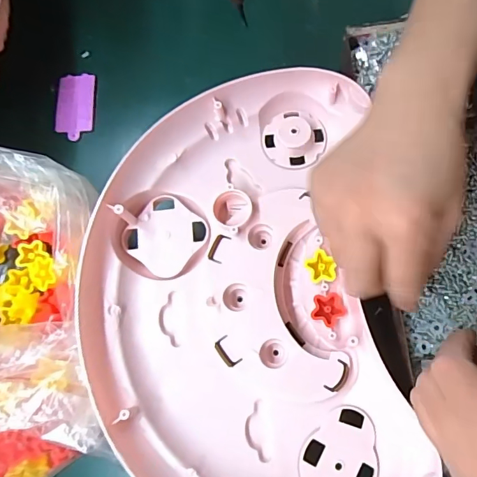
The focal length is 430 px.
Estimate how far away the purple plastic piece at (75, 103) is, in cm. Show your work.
Opposite edges: (79, 74), (73, 141)
Physical size ≈ 6.4 cm
Size in the image = √((79 − 73)² + (141 − 74)²) = 67 px
Depth = focal length × physical size / size in the image = 430 × 6.4 / 67 = 41.1 cm
